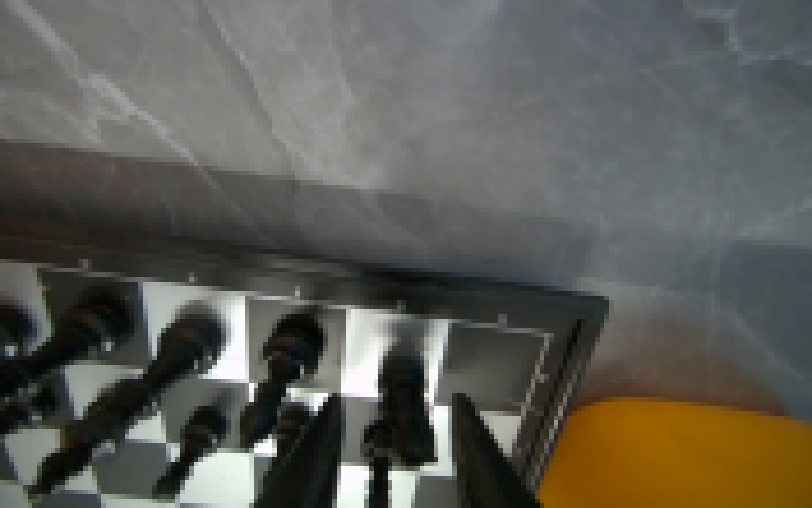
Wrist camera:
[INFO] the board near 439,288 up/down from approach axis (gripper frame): Up 3.3 centimetres
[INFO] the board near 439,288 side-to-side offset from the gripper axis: Right 1.5 centimetres
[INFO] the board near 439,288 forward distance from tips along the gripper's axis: 1.7 centimetres
